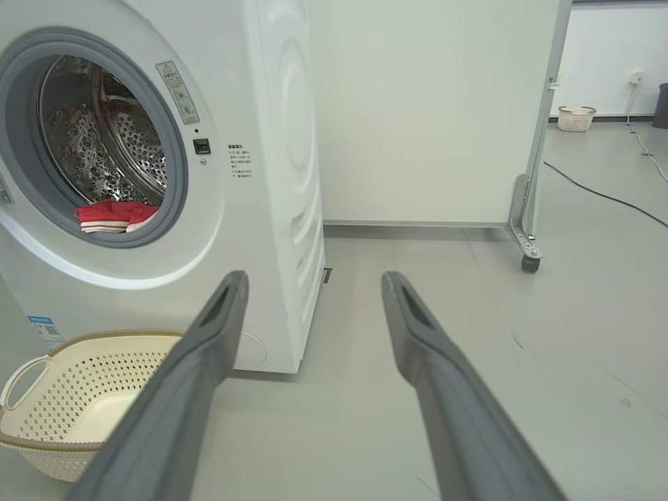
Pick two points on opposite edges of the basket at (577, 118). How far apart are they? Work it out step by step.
True size ≈ 22.3 cm
Opposite edges: (558, 118), (592, 118)
Size in pixels = 592 - 558 = 34 px
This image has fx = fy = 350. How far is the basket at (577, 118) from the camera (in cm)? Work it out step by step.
Distance = focal length · true size / size in pixels = 350 · 22.3 / 34 = 229.6 cm
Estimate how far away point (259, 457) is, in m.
0.570
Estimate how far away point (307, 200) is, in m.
0.747
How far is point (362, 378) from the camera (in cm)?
70.0
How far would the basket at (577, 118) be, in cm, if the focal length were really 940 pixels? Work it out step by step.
Distance = focal length · true size / size in pixels = 940 · 22.3 / 34 = 616.5 cm
